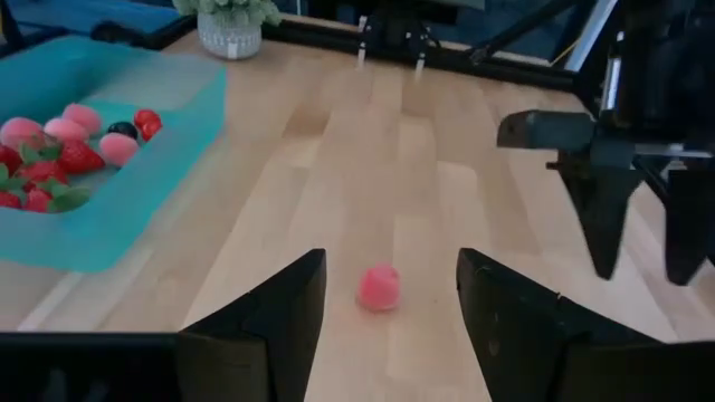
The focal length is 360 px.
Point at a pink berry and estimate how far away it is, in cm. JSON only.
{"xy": [380, 287], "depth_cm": 26.1}
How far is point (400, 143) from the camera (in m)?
0.454
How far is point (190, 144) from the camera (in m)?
0.350
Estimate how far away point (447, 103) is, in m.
0.562
